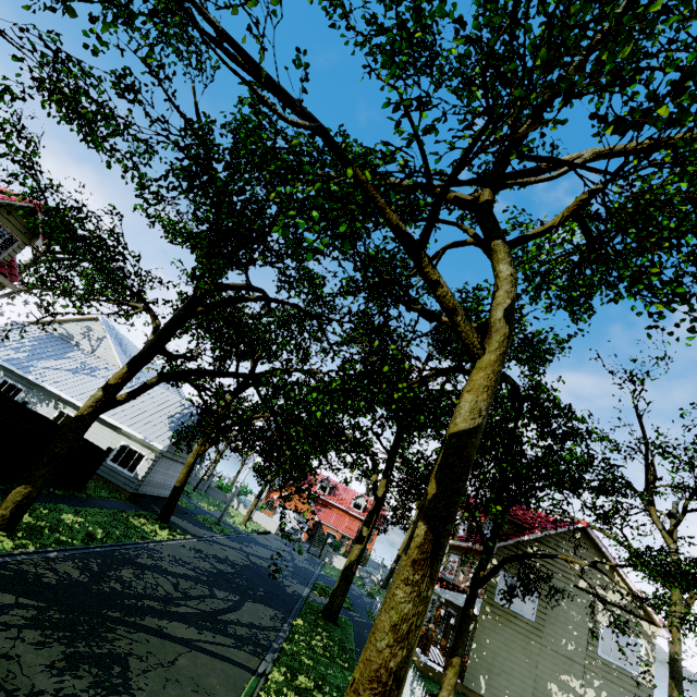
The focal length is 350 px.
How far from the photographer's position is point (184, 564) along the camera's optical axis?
14750 mm

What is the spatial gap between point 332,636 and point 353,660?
6.23ft

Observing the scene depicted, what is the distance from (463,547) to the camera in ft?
74.6

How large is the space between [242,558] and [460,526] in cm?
1516

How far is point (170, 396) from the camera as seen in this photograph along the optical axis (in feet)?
84.2

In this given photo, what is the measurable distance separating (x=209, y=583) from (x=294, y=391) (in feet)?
31.7

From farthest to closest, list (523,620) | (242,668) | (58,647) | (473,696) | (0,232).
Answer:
1. (523,620)
2. (473,696)
3. (0,232)
4. (242,668)
5. (58,647)

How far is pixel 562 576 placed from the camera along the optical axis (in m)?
17.9

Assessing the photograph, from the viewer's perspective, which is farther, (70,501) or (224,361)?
(224,361)

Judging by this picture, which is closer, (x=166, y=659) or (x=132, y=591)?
(x=166, y=659)

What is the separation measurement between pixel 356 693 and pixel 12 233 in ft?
63.6

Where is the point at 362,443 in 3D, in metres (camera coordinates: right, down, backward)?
(0.46, 3.24, -11.87)

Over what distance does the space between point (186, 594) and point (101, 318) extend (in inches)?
979

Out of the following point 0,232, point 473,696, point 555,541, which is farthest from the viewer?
point 555,541

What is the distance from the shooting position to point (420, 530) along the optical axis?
5535mm

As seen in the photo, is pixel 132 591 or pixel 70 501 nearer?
pixel 132 591

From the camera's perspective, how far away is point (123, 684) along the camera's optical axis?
6.60m

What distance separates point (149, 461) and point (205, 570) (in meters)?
8.51

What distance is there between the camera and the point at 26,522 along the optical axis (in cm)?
1092

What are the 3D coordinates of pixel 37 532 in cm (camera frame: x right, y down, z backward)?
(-947, 559, -1062)

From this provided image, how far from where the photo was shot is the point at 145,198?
11.5 metres

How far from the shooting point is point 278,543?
34094 mm

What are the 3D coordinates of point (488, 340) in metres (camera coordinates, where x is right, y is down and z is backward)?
(2.96, -0.17, -7.38)
